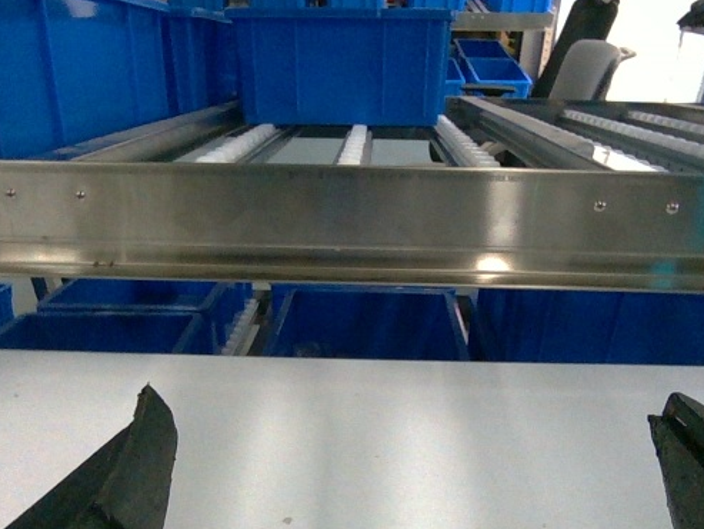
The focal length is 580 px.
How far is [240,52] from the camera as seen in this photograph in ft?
3.00

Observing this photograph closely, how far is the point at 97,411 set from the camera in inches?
18.74

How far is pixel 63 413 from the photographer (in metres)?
0.47

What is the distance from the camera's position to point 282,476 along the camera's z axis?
0.41 m

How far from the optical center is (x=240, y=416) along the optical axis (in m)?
0.47

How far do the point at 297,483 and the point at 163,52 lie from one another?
2.316ft

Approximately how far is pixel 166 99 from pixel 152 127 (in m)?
0.19

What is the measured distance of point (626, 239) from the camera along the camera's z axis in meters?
0.47

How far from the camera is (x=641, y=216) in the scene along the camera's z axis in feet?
1.50

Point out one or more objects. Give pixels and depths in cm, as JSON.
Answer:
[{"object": "shelf", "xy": [354, 223], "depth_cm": 47.1}]

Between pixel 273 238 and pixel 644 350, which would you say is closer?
pixel 273 238

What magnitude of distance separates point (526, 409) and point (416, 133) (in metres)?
0.60

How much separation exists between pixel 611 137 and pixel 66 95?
0.91m

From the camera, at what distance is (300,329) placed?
4.086 ft

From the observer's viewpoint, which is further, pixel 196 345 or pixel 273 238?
pixel 196 345

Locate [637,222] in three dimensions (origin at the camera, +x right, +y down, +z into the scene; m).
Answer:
(0.231, -0.034, 0.459)

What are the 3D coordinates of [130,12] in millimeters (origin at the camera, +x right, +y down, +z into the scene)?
(-282, -322, 752)

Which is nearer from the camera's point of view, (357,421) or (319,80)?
(357,421)
